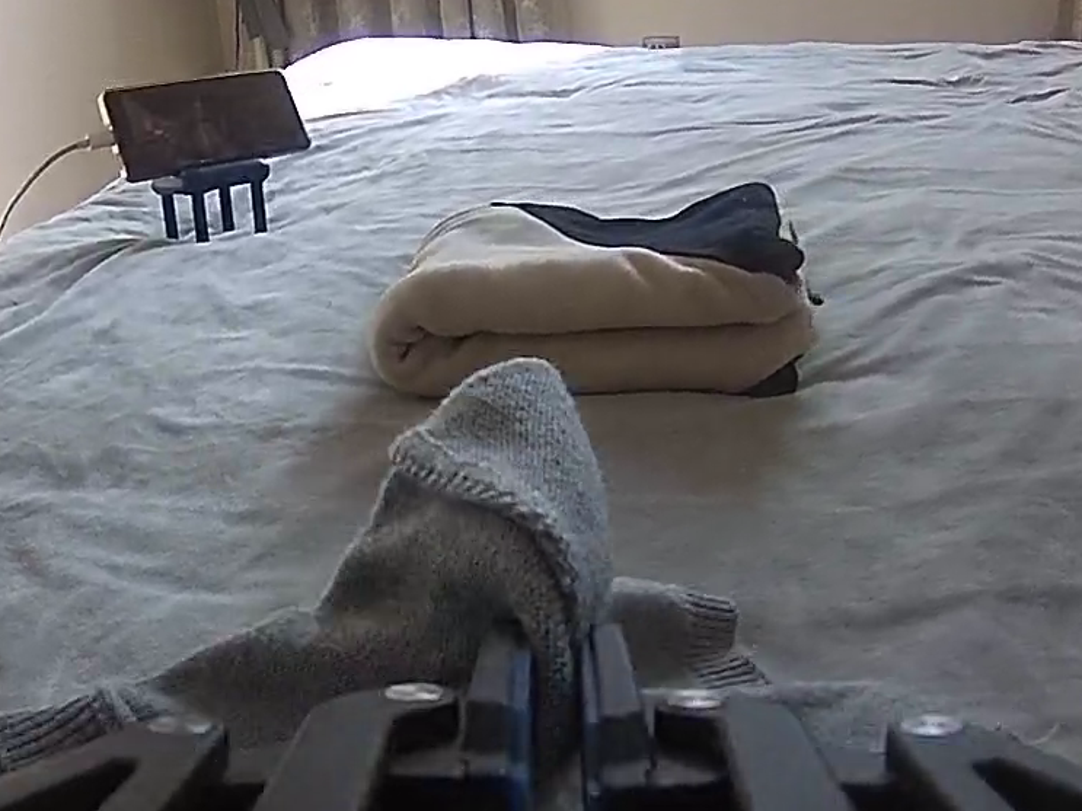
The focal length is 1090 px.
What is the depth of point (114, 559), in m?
0.37
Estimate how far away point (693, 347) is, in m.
0.46
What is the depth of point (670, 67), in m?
1.34
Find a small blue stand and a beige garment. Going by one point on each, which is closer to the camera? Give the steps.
Small blue stand: at (223, 176), depth ~ 77.1 cm
Beige garment: at (490, 289), depth ~ 46.5 cm
Comparison: 46.5 < 77.1
Closer: beige garment
